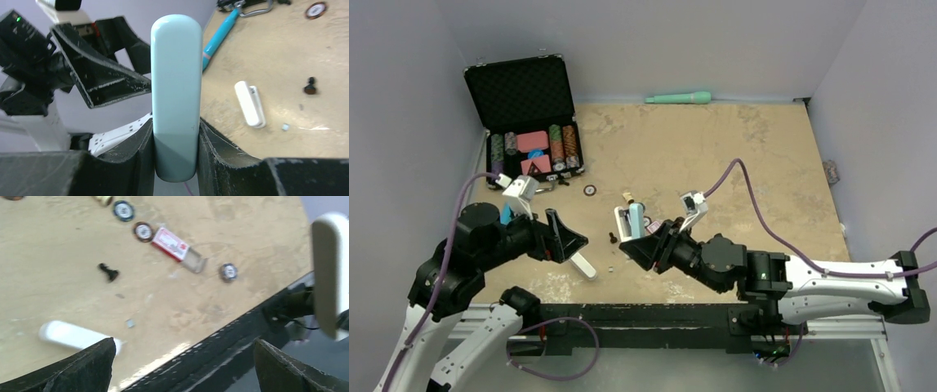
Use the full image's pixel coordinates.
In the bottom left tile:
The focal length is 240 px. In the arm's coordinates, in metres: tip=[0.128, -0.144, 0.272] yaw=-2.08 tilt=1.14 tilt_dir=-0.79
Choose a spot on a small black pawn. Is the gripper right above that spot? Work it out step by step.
Small black pawn: at (109, 272)
Where the gripper would land: (102, 350)
Gap right in the picture: about -0.002 m
Gap up in the picture: about 0.123 m
Picture right, in the arm's axes = (cos(yaw), sin(yaw)) = (cos(-2.08), sin(-2.08)) = (-0.487, -0.873)
Picture up, in the arm's axes = (-sin(yaw), cos(yaw)) = (0.873, -0.487)
Move = gap right * picture right + gap up * picture up = -0.002 * (-0.487, -0.873) + 0.123 * (0.873, -0.487) = (0.108, -0.058) m
Goal = tip + move = (0.128, -0.144) + (0.108, -0.058) = (0.236, -0.202) m
Length of the move = sqrt(0.108^2 + (-0.058)^2) = 0.123 m
Lined up (within 0.02 m)? 0.123 >= 0.02, so no
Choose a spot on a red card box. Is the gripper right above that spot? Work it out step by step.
Red card box: at (171, 244)
Where the gripper would land: (102, 350)
Gap right in the picture: about 0.104 m
Gap up in the picture: about 0.200 m
Picture right, in the arm's axes = (cos(yaw), sin(yaw)) = (cos(-2.08), sin(-2.08)) = (-0.487, -0.873)
Picture up, in the arm's axes = (-sin(yaw), cos(yaw)) = (0.873, -0.487)
Move = gap right * picture right + gap up * picture up = 0.104 * (-0.487, -0.873) + 0.200 * (0.873, -0.487) = (0.124, -0.188) m
Goal = tip + move = (0.128, -0.144) + (0.124, -0.188) = (0.252, -0.332) m
Length of the move = sqrt(0.124^2 + (-0.188)^2) = 0.225 m
Lined up (within 0.02 m)? 0.225 >= 0.02, so no
